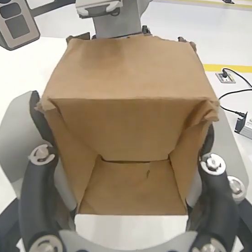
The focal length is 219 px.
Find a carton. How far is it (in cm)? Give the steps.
Pixel: (125, 83)
Endpoints: (49, 124), (210, 124)
Size in pixels = 210 - 49 = 161 px
Physical size ≈ 6.8 cm
Depth = focal length * physical size / size in pixels = 219 * 6.8 / 161 = 9.2 cm
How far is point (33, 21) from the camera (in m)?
0.20
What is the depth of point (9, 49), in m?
0.19
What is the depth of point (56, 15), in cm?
206.2
